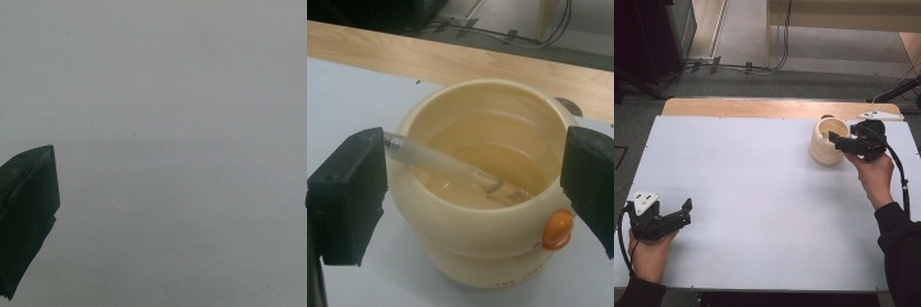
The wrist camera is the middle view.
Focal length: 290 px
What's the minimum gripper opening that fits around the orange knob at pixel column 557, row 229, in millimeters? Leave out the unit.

12

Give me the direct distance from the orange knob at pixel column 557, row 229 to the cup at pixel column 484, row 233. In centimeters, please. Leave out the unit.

3.0

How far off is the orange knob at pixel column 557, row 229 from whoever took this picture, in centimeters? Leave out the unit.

11.8

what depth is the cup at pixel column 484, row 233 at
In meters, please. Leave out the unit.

0.120

